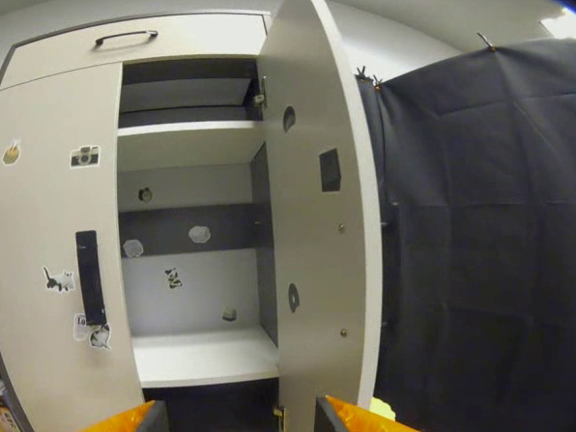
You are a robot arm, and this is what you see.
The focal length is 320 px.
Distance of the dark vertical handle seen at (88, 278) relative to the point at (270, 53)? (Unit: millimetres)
It's about 448 mm.
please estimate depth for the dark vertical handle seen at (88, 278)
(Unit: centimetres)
33.2 cm, roughly.
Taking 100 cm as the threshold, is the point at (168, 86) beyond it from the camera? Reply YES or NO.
NO
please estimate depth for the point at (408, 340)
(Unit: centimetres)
The point at (408, 340) sits about 96.9 cm away.
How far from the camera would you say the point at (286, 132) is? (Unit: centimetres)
Looks like 37.6 cm.
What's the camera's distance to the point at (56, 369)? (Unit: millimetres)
About 316 mm from the camera.
